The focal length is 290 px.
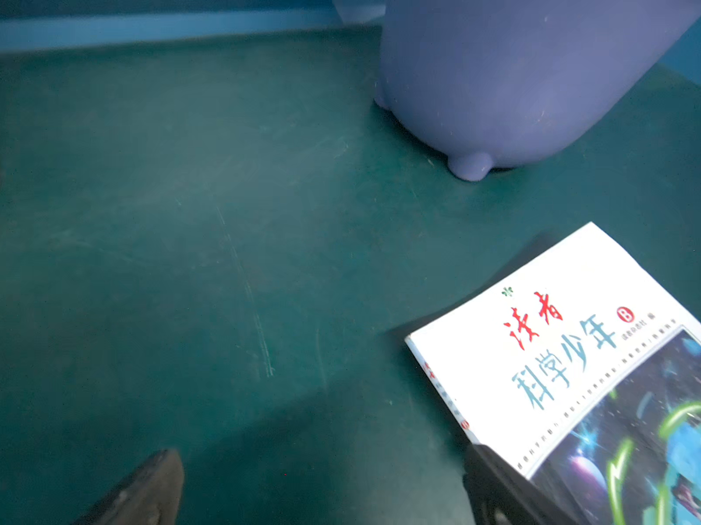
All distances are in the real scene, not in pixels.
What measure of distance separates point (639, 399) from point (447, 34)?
0.23 m

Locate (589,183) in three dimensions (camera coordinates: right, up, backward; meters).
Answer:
(0.215, 0.067, -0.291)

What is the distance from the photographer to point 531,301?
0.625ft

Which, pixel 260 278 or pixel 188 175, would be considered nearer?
pixel 260 278

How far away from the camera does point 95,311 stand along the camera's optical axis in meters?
0.14

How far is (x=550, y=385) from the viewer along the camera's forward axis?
0.542 feet

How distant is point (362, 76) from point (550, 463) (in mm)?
324

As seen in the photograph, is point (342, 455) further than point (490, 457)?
Yes

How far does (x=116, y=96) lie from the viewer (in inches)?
8.76

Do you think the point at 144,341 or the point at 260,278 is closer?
the point at 144,341

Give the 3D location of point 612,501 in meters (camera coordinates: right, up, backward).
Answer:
(0.123, -0.106, -0.147)

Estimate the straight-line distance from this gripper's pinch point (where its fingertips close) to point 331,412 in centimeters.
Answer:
5.2

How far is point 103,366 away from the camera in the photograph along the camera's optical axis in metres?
0.13

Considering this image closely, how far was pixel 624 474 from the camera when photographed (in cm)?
15.4

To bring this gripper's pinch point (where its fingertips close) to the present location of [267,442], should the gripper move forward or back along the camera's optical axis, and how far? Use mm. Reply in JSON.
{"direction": "forward", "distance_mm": 36}

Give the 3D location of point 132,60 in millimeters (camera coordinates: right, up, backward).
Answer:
(-194, 168, -248)

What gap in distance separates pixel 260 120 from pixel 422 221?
6.04 inches

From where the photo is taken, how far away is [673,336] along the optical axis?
19.9 cm

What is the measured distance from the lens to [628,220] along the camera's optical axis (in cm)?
27.5

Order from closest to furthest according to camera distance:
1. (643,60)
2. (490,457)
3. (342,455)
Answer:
(490,457)
(342,455)
(643,60)

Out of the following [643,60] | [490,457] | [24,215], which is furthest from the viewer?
[643,60]

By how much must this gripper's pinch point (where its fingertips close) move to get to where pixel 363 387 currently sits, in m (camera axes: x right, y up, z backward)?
(0.015, -0.008, -0.059)

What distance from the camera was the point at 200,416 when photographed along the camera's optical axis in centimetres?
12.8

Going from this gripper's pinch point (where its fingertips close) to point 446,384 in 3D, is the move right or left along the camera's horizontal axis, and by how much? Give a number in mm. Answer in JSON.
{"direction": "right", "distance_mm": 55}

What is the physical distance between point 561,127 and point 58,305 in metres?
0.33

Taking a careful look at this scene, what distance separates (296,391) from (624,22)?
243 mm

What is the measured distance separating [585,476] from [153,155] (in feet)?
1.01
